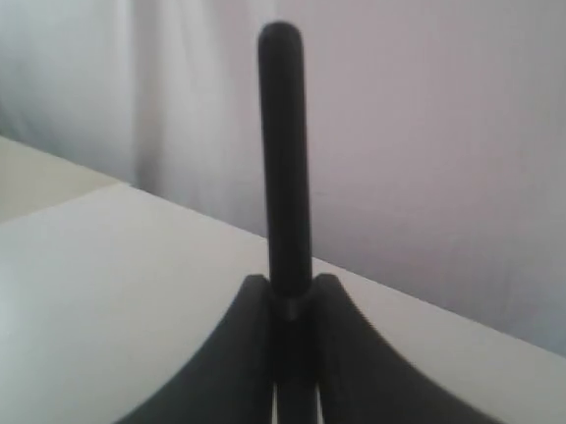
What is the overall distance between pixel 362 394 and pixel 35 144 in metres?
1.993

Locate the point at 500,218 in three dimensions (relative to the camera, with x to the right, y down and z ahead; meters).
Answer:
(0.292, 0.008, 0.655)

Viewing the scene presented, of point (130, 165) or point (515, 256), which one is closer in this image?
point (515, 256)

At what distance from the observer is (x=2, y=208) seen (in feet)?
3.316

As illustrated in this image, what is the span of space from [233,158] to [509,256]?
56.0cm

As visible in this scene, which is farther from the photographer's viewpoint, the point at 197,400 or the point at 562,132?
the point at 562,132

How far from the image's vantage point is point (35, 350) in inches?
23.51

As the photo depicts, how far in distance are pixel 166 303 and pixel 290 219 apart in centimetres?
61.4

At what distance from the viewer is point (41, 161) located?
1305mm

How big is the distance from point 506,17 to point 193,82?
0.644 m

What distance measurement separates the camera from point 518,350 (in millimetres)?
580

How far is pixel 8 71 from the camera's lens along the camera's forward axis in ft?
5.788

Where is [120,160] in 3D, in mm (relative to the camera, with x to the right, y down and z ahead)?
(-458, -146, 1361)

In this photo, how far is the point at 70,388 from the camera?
541 millimetres

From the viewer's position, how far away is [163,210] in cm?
97.5

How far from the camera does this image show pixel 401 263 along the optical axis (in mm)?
798

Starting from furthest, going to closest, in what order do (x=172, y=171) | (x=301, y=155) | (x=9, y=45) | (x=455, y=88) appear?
(x=9, y=45), (x=172, y=171), (x=455, y=88), (x=301, y=155)

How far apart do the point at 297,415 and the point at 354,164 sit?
0.707 meters

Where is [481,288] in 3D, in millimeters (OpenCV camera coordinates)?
(286, 109, 709)

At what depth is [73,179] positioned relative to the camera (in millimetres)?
1165

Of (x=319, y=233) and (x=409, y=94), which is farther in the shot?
(x=319, y=233)

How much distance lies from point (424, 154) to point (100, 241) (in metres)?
0.563

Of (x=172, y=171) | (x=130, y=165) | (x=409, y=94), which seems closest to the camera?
(x=409, y=94)
